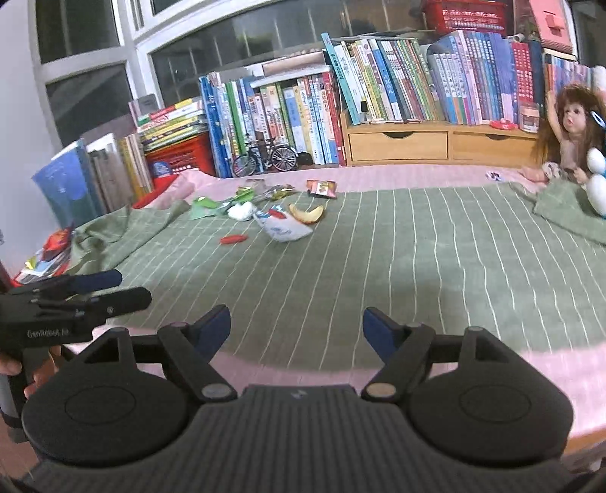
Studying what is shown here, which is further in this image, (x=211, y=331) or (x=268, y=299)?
(x=268, y=299)

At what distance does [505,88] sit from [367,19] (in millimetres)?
465

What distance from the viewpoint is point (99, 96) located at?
2.293 ft

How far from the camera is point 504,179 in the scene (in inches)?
17.56

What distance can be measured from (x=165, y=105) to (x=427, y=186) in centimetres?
97.9

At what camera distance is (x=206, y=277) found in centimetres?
37.4

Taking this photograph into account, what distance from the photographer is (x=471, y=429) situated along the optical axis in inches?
1.50

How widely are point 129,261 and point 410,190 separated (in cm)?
53.2

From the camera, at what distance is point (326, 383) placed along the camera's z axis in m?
0.217

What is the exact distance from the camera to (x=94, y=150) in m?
0.539

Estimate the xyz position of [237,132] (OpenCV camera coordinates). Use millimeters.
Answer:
(-162, -285, 689)

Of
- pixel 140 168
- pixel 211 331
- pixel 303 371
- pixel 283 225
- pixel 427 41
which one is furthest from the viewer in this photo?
pixel 140 168

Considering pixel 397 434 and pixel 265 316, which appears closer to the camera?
pixel 397 434

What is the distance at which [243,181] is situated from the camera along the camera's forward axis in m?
0.689

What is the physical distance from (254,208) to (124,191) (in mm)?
448

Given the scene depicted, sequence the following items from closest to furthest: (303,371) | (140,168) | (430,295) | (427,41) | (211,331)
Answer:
1. (211,331)
2. (303,371)
3. (430,295)
4. (427,41)
5. (140,168)

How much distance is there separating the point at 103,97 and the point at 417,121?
0.998 metres

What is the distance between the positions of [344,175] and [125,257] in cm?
48.2

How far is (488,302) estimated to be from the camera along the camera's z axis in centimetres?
23.8

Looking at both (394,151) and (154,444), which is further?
(394,151)

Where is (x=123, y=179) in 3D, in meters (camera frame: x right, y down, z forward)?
(-0.485, -0.171, 0.658)

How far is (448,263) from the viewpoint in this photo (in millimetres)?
300

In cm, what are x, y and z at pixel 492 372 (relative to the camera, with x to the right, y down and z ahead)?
(4.9, 3.3, 5.3)
